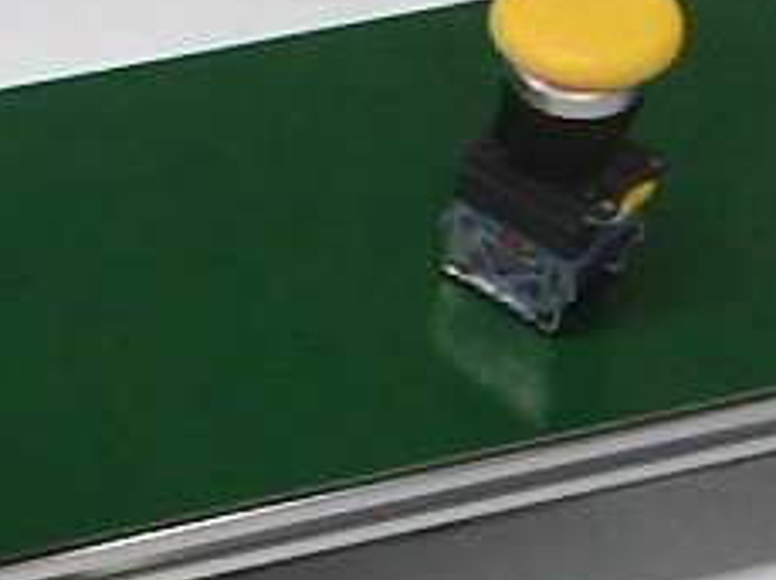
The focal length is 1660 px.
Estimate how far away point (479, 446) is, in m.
0.36
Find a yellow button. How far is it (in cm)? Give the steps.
Location: (587, 25)
Opposite edges: (493, 23), (682, 23)
Size in the image = 682 − 493 = 189 px
Actual size ≈ 3.6 cm
Depth = focal length × actual size ÷ size in the image = 1660 × 3.6 ÷ 189 = 31.6 cm
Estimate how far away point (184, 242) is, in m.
0.40
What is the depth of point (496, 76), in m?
0.43
